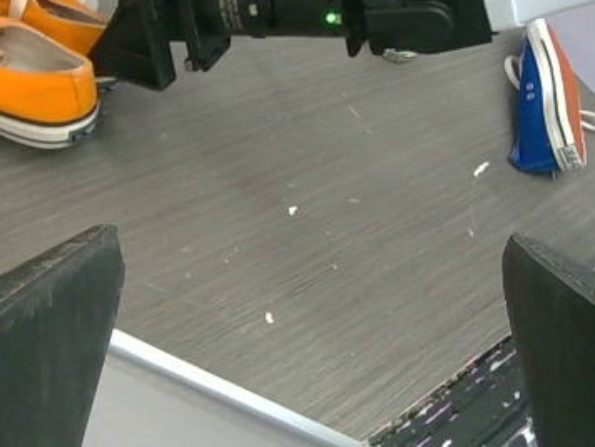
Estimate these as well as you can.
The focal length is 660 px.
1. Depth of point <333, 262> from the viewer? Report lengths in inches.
about 22.3 in
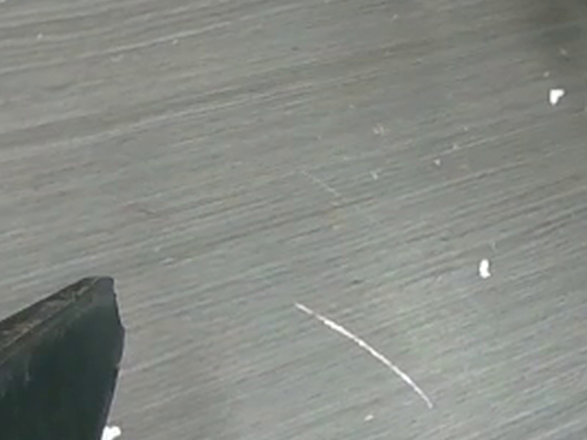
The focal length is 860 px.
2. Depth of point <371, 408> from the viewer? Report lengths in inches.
about 15.3 in
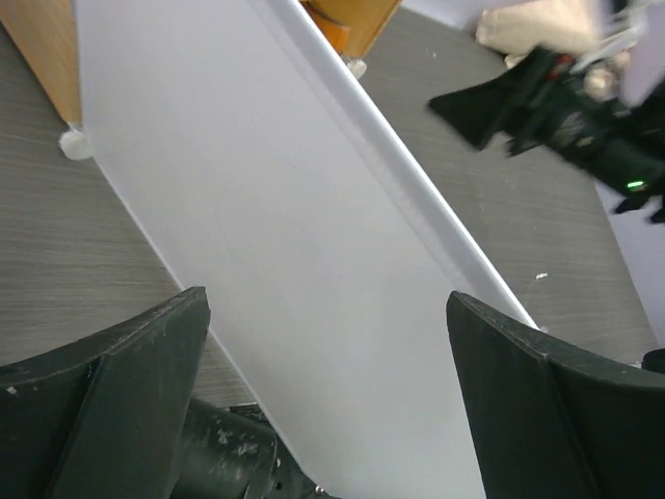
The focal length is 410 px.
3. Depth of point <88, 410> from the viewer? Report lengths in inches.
about 3.0 in
